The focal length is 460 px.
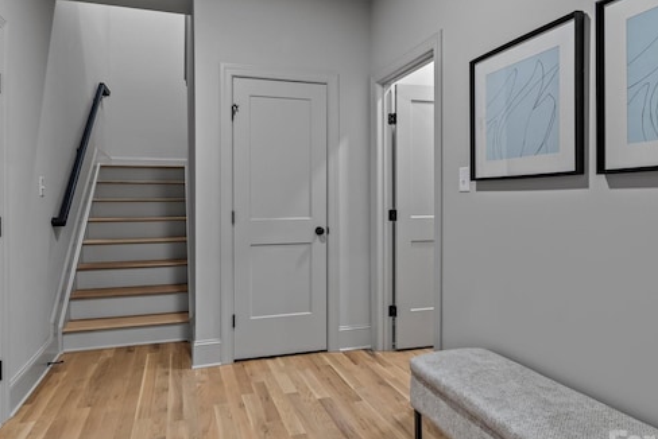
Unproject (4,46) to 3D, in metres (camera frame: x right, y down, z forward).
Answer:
(-1.66, -0.89, 2.30)

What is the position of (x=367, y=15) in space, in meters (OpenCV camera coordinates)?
(0.29, -1.55, 3.49)

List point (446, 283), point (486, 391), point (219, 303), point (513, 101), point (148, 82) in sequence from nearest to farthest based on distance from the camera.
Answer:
point (486, 391) < point (513, 101) < point (446, 283) < point (219, 303) < point (148, 82)

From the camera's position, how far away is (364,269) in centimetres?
350

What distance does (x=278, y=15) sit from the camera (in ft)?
10.7

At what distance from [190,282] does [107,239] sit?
1.28 metres

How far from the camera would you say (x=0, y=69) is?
7.39 ft

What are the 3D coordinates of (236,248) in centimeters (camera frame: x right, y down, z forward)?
(-65, 20, 318)

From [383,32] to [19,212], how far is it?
2599mm

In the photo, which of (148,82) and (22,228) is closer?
(22,228)

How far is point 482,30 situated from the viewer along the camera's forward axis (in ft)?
7.39

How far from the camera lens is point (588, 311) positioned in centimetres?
169

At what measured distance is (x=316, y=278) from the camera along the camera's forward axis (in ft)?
11.0

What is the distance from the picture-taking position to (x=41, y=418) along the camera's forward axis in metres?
2.31

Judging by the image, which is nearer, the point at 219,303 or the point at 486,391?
the point at 486,391

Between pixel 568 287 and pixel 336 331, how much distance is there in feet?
6.37

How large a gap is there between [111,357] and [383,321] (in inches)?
77.7

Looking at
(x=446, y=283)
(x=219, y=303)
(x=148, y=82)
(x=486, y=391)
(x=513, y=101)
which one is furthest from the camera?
(x=148, y=82)

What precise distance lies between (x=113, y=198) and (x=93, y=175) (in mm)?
357

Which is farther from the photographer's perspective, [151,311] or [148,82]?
[148,82]

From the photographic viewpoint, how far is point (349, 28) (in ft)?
11.3

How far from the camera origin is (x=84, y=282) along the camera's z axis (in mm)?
3769

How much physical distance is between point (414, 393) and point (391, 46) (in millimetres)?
2268
